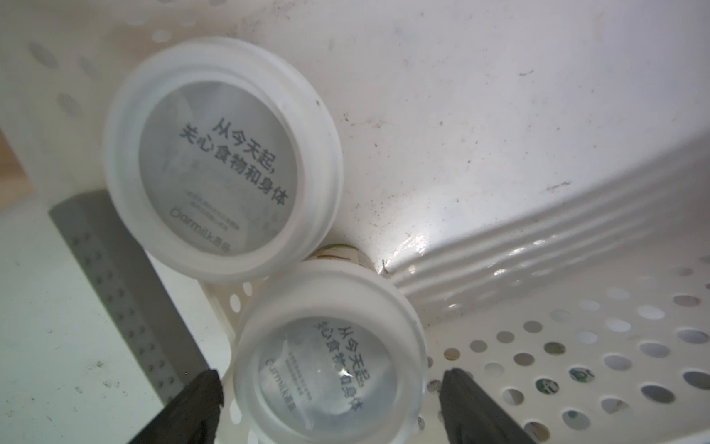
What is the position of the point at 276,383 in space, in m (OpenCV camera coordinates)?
(-0.028, 0.054, 0.097)

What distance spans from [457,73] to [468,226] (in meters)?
0.08

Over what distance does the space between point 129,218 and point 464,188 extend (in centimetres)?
15.2

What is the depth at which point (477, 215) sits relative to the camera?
164 mm

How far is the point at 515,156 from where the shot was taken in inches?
6.20

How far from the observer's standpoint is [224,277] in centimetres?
8.7

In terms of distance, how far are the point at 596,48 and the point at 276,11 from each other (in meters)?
0.16

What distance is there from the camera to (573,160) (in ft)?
0.52

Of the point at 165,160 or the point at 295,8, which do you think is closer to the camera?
the point at 165,160

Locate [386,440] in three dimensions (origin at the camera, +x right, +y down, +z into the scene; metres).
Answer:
(0.011, 0.071, 0.098)

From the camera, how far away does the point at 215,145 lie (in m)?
0.08

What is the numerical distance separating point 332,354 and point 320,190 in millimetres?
53

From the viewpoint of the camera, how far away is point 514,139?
156 mm

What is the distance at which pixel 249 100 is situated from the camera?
7.6 cm

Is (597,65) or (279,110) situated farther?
(597,65)

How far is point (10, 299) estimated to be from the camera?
0.16 meters

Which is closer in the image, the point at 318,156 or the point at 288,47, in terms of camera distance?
the point at 318,156
